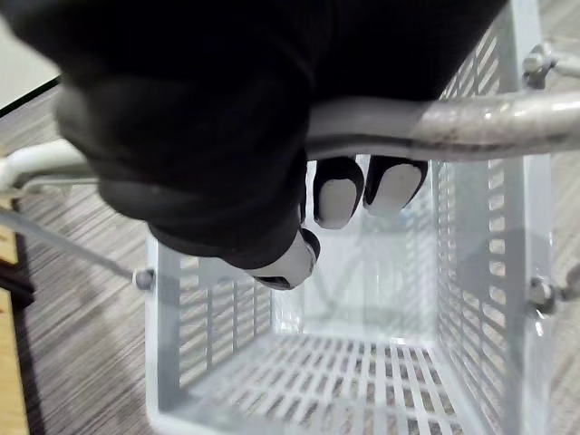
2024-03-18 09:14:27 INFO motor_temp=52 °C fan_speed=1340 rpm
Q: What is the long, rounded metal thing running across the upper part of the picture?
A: It is a metal bar that looks like a handle.
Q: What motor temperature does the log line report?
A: 52 °C
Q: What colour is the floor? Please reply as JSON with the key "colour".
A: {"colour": "grey"}
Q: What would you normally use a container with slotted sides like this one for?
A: Holding and carrying items
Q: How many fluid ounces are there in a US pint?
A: 16 fluid ounces
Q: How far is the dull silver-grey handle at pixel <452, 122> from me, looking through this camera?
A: Looks like 0.060 meters.
